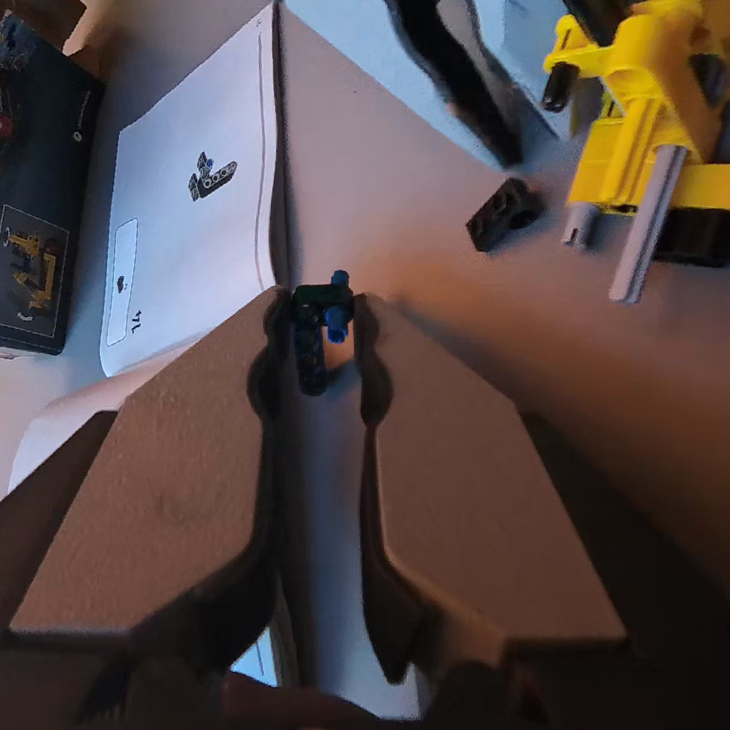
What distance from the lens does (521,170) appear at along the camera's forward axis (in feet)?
0.461

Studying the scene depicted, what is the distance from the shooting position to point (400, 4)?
4.88 inches

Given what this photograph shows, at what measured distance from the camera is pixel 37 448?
0.190 m

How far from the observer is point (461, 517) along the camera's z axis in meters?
0.079

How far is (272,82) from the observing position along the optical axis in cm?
20.2

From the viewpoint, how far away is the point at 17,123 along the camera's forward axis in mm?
255

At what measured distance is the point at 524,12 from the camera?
0.111m
